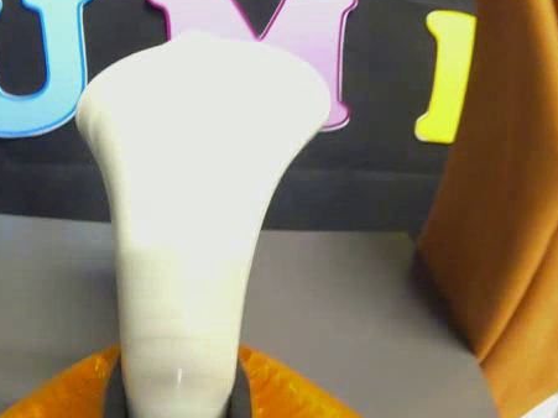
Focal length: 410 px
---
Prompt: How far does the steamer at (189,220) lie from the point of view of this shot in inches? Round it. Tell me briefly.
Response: Looks like 4 inches.

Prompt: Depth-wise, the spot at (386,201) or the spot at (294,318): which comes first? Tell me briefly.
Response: The spot at (294,318) is the nearer one.

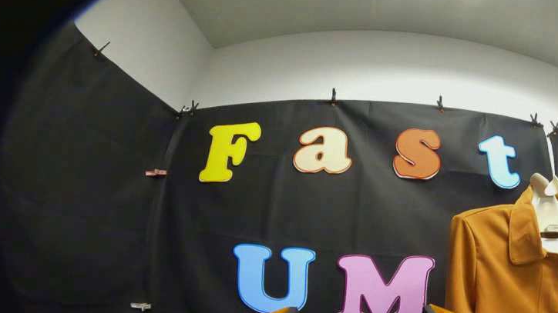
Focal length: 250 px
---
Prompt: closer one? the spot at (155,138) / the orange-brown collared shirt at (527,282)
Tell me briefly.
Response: It's the orange-brown collared shirt at (527,282).

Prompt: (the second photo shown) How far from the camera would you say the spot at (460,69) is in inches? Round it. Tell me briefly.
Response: 45 inches from the camera.

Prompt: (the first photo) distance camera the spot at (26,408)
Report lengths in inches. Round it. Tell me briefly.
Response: Looks like 3 inches.

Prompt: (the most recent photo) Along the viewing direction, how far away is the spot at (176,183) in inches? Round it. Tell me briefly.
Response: That's 45 inches.

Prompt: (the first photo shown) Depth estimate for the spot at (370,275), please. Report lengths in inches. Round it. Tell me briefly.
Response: 13 inches, roughly.

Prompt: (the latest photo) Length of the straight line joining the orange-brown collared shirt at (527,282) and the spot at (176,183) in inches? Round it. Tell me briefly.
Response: Roughly 51 inches.

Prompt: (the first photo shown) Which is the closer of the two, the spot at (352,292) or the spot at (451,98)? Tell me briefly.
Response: Looks like the spot at (352,292).

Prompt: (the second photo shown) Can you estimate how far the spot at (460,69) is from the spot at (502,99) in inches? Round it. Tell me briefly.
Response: Close to 13 inches.

